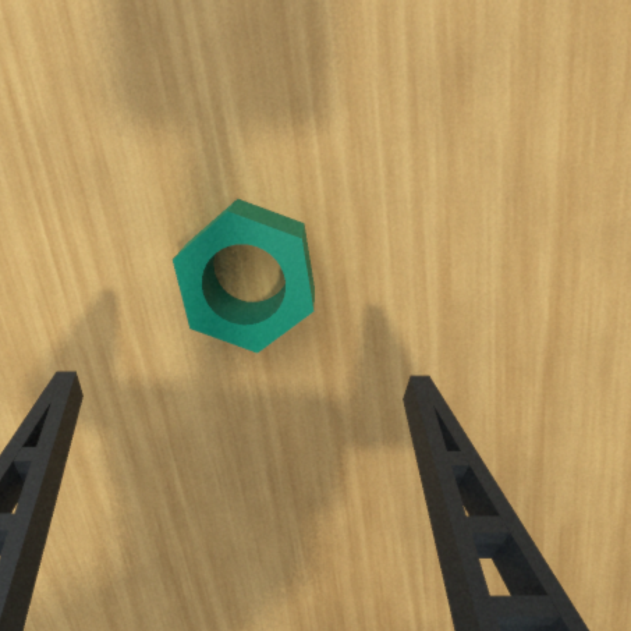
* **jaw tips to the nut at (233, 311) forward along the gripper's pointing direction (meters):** 0.043
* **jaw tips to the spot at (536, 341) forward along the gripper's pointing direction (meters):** 0.039
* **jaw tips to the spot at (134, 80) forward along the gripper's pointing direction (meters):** 0.081
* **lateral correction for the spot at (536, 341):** right
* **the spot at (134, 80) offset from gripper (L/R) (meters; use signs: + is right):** -0.032
